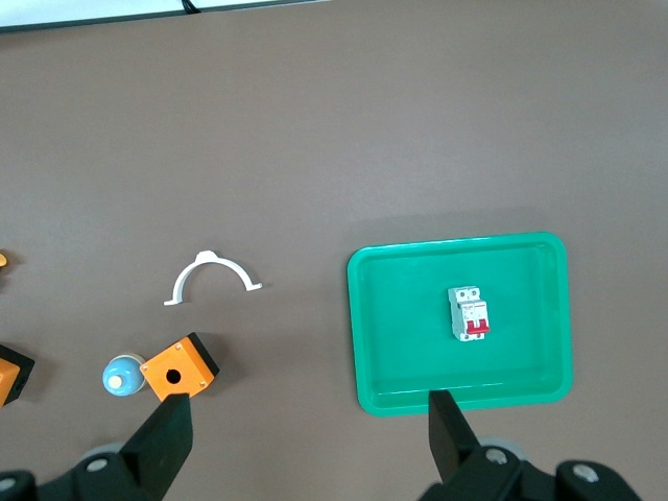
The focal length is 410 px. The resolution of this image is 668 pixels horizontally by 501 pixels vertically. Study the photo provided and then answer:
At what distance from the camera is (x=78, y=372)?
642mm

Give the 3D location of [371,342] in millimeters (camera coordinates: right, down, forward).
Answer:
(54, 144, 641)

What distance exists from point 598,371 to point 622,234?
0.221 m

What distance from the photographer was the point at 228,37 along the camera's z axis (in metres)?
0.615

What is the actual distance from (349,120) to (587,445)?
0.643 metres

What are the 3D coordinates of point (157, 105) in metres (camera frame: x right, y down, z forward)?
(-0.278, -0.227, 0.621)

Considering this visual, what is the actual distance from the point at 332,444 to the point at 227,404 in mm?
181

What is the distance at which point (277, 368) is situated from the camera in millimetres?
642

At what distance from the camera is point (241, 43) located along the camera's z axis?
616 mm

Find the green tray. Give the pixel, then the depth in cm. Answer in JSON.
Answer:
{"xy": [365, 344], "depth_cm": 63.0}

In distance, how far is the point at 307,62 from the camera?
61.7cm

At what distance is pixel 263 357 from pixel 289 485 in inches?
8.52

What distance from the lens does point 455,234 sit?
0.631 meters

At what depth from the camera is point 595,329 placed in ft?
2.089

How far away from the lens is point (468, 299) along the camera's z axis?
60.2 centimetres
